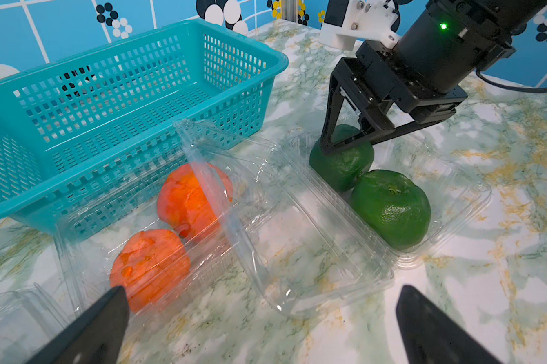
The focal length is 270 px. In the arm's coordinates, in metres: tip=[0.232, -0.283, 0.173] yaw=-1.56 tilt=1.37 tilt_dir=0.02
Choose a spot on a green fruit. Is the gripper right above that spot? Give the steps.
Green fruit: pixel (388, 201)
Going straight down, the gripper lands: below the picture
Gap right in the picture ≈ 0.117 m
Gap up in the picture ≈ 0.129 m
Picture right, in the arm's axes = (cos(yaw), sin(yaw)) = (cos(-1.56), sin(-1.56)) = (0.011, -1.000)
Picture up, in the arm's axes = (-sin(yaw), cos(yaw)) = (1.000, 0.011)
Move = gap right · picture right + gap up · picture up = 0.117 · (0.011, -1.000) + 0.129 · (1.000, 0.011) = (0.130, -0.116) m
New position = tip + move = (0.232, -0.283) + (0.130, -0.116) = (0.362, -0.399) m
Distance to move = √(0.130² + (-0.116)²) = 0.174 m
Lined up (within 0.02 m)? 0.174 ≥ 0.02, so no
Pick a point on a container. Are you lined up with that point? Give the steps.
Container: pixel (456, 191)
Going straight down, the gripper lands: below the picture
Gap right in the picture ≈ 0.225 m
Gap up in the picture ≈ 0.178 m
Picture right, in the arm's axes = (cos(yaw), sin(yaw)) = (cos(-1.56), sin(-1.56)) = (0.011, -1.000)
Picture up, in the arm's axes = (-sin(yaw), cos(yaw)) = (1.000, 0.011)
Move = gap right · picture right + gap up · picture up = 0.225 · (0.011, -1.000) + 0.178 · (1.000, 0.011) = (0.180, -0.223) m
New position = tip + move = (0.232, -0.283) + (0.180, -0.223) = (0.412, -0.506) m
Distance to move = √(0.180² + (-0.223)²) = 0.287 m
Lined up (within 0.02 m)? 0.287 ≥ 0.02, so no
